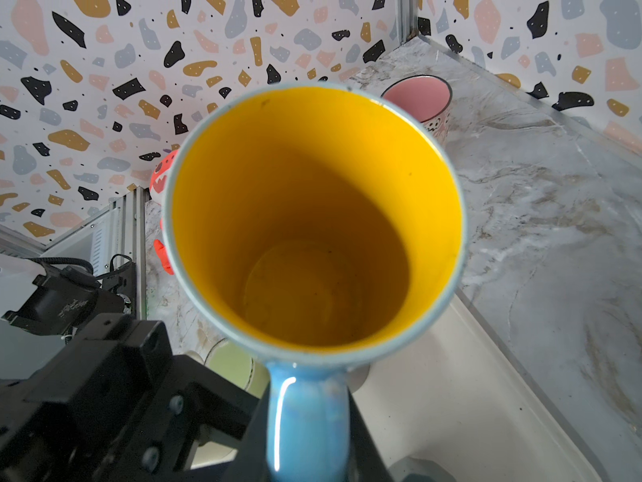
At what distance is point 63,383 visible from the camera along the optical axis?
3.51 inches

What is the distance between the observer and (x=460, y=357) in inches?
11.96

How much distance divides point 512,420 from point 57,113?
0.813 meters

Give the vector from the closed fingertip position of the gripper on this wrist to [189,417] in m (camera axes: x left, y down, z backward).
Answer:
(0.055, 0.027, -0.029)

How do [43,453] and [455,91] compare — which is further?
[455,91]

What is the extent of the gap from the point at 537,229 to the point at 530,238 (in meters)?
0.016

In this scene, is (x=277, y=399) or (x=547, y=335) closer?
(x=277, y=399)

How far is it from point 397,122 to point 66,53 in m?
0.637

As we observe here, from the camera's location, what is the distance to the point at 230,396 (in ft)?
0.421

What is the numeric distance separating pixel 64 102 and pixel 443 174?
689mm

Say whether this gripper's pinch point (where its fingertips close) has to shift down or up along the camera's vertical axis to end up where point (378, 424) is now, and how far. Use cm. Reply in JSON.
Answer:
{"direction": "down", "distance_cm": 13.4}

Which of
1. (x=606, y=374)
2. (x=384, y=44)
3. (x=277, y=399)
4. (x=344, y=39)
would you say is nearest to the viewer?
(x=277, y=399)

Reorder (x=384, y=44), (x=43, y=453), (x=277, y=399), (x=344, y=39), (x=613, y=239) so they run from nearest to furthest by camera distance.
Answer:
(x=277, y=399) → (x=43, y=453) → (x=613, y=239) → (x=344, y=39) → (x=384, y=44)

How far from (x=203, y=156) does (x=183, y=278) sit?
0.039 m

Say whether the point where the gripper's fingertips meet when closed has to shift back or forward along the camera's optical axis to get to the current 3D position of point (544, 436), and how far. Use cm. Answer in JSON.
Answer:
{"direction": "forward", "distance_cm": 16.4}

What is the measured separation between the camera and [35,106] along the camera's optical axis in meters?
0.464

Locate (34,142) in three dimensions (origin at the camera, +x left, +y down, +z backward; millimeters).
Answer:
(562, -181, -497)

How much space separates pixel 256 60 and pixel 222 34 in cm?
7.6

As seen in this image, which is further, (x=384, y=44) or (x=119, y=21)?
(x=384, y=44)

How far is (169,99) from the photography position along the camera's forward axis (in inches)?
21.46

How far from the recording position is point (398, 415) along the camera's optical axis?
0.294 metres

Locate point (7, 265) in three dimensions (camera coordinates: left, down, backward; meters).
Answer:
(0.377, 0.028, -0.304)

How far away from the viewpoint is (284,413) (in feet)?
0.199

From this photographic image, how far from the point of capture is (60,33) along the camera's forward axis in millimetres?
420

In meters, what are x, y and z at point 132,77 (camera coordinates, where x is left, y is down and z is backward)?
(0.362, -0.294, -0.497)

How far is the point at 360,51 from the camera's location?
2.100 ft

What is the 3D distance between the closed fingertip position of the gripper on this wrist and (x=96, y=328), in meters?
0.094
